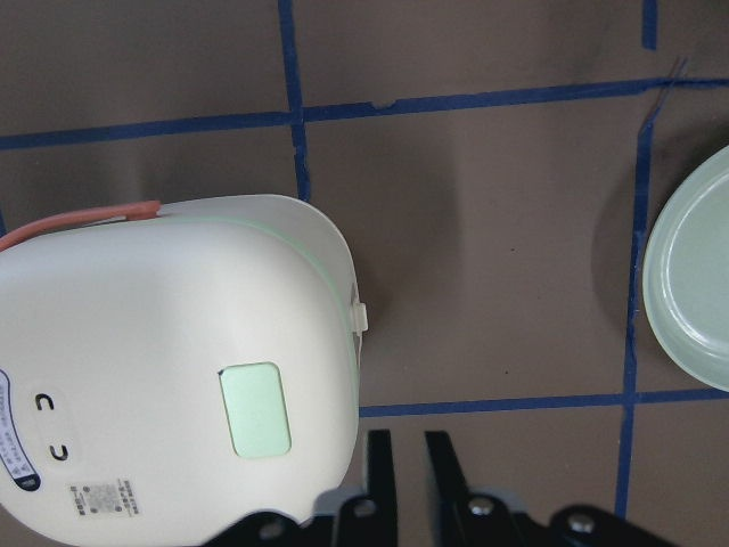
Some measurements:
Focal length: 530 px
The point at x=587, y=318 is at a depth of 41 centimetres.
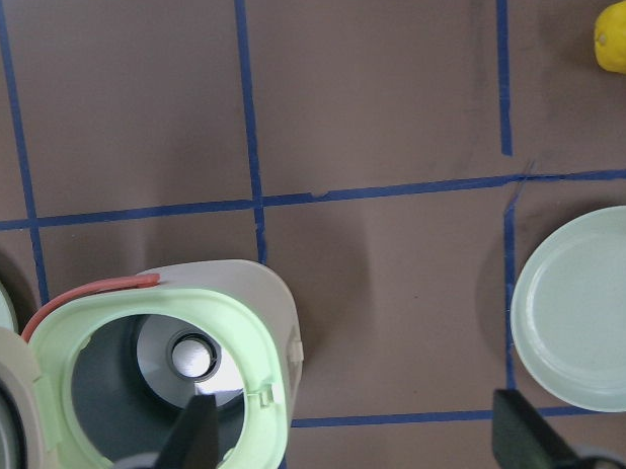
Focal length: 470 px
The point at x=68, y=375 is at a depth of 33 centimetres.
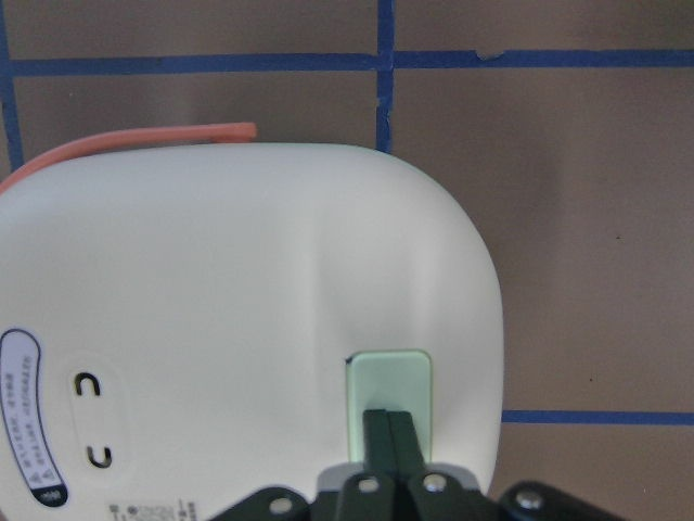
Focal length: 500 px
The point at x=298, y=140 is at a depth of 32 centimetres.
